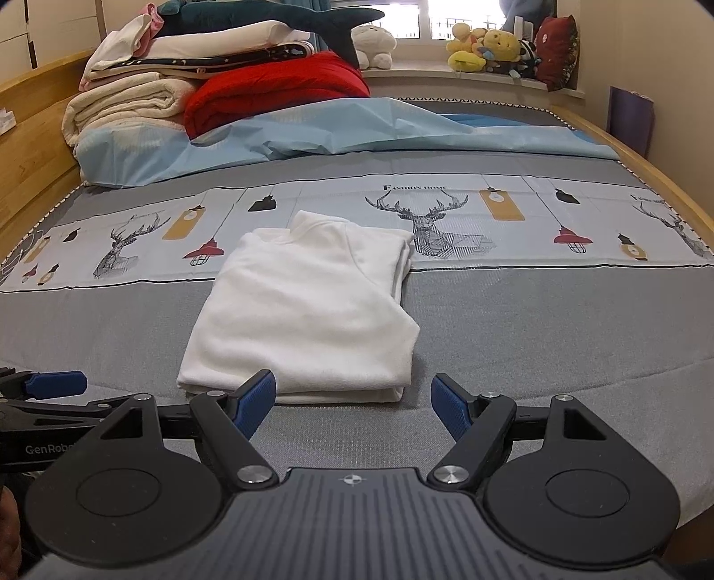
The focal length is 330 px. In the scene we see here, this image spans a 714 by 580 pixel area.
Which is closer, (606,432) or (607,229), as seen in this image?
(606,432)

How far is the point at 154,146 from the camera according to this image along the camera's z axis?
830 mm

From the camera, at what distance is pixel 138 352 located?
1.213 ft

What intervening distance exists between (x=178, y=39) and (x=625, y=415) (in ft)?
4.692

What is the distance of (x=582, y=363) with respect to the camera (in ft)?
0.989

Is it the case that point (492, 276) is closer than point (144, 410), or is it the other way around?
point (144, 410)

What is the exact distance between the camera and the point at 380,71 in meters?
1.143

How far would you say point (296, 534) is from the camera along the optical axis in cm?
4.3

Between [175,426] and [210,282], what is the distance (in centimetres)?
41.6

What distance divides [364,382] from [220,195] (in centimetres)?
59.8

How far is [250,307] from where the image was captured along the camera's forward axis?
0.349m

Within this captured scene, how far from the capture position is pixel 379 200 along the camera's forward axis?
589mm

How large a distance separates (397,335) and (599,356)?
24.3 centimetres

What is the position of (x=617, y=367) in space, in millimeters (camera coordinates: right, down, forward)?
(298, 75, 287)

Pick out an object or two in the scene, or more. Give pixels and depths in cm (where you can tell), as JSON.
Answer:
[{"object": "grey deer-print sheet", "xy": [446, 222], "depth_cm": 51.5}, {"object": "barred window", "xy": [414, 17]}, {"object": "sill", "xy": [469, 74], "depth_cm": 109.7}]

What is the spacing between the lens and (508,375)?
1.004 ft

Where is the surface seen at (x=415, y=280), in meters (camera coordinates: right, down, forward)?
(0.078, -0.027, 0.422)

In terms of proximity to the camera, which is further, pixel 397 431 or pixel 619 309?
pixel 619 309
